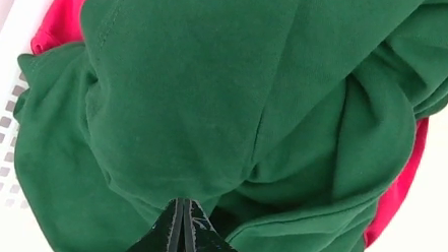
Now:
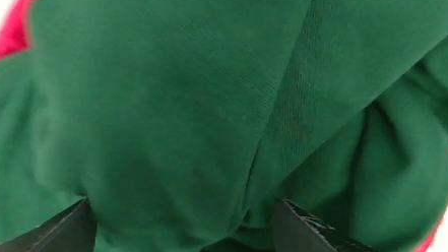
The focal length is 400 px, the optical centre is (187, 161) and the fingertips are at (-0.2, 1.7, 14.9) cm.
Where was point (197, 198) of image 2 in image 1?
[217, 150]
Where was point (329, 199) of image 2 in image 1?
[319, 159]
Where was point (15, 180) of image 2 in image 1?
[53, 156]
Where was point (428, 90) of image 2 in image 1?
[394, 67]
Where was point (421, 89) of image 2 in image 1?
[388, 66]
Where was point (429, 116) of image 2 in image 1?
[395, 86]
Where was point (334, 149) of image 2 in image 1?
[322, 115]
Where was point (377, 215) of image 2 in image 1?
[356, 165]
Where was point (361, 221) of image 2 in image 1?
[344, 170]
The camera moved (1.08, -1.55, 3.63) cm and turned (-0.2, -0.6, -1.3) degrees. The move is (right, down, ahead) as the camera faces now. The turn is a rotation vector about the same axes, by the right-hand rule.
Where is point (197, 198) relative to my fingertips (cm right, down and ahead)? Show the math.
Match in image 1: (217, 150)
Lens distortion: small
Without the rotation = (217, 150) rotated by (0.2, 0.6, 1.3) degrees = (221, 149)
Shift in y = 149 - 198 = -49 px
Pixels from centre = 149 - 161 = -12 px
Depth = (focal length * move down - pixels from centre * move ahead) / shift = (400 * (-1.55) - (-12) * 3.63) / (-49) = (-620 - (-43.56)) / (-49) = -576.44 / (-49) = 11.8 cm
Right of the camera = (x - centre x) * depth / focal length = (197 - 187) * 11.8 / 400 = 0.3 cm
Down from the camera = (y - centre y) * depth / focal length = (198 - 161) * 11.8 / 400 = 1.1 cm
Offset = (right, down, depth) - fingertips = (0.3, 1.1, 11.8) - (-0.2, 1.7, 14.9) = (0.5, -0.6, -3.1) cm
Between the fingers? no
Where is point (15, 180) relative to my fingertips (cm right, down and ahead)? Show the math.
Match in image 1: (53, 156)
Lens distortion: small
Without the rotation = (53, 156) rotated by (0.2, 0.6, 1.3) degrees = (58, 152)
Shift in x = 58 - 15 = 43 px
Pixels from centre = 58 - 187 = -129 px
Depth = (focal length * move right - pixels from centre * move ahead) / shift = (400 * 1.08 - (-129) * 3.63) / 43 = (432 - (-468.27)) / 43 = 900.27 / 43 = 20.9 cm
Right of the camera = (x - centre x) * depth / focal length = (15 - 187) * 20.9 / 400 = -9.0 cm
Down from the camera = (y - centre y) * depth / focal length = (180 - 161) * 20.9 / 400 = 1.0 cm
Offset = (right, down, depth) - fingertips = (-9.0, 1.0, 20.9) - (-0.2, 1.7, 14.9) = (-8.8, -0.7, 6.0) cm
Between the fingers? no
